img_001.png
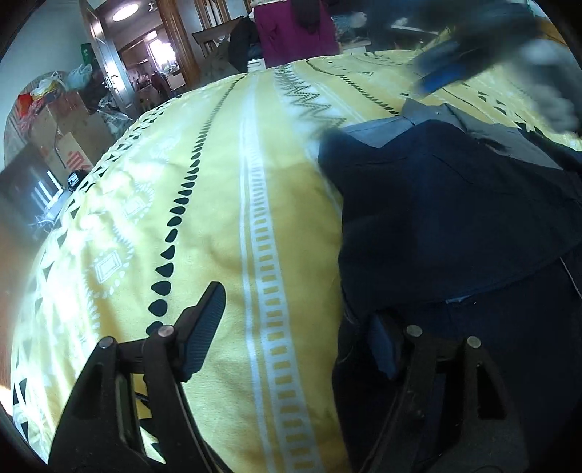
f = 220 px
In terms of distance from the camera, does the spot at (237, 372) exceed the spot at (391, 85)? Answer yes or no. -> no
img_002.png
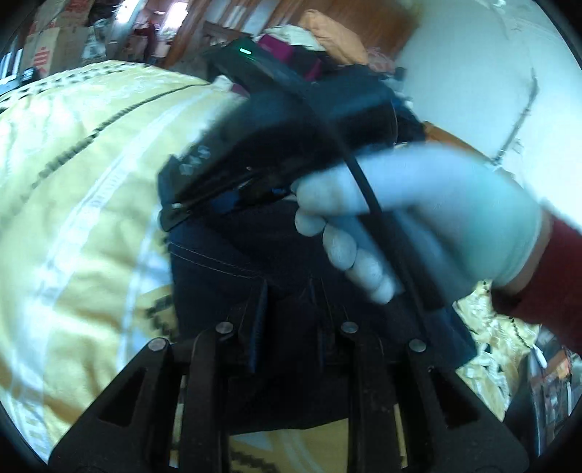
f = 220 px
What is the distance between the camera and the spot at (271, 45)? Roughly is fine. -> Along the camera's viewing axis, the spot at (271, 45) is 39 in out.
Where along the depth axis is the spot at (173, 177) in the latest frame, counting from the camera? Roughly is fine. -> From where the picture was taken, the spot at (173, 177) in the latest frame is about 5 in away.
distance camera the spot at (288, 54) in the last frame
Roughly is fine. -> Looking through the camera, the spot at (288, 54) in the last frame is about 41 in away.
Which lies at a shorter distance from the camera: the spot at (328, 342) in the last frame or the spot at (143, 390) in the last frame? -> Comparing the spot at (328, 342) in the last frame and the spot at (143, 390) in the last frame, the smaller distance from the camera belongs to the spot at (143, 390) in the last frame.
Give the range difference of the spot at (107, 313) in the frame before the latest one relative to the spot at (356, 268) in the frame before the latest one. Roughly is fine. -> With the spot at (356, 268) in the frame before the latest one set to zero depth, the spot at (107, 313) in the frame before the latest one sits at 2 in.
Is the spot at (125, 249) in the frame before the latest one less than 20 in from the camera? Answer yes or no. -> yes
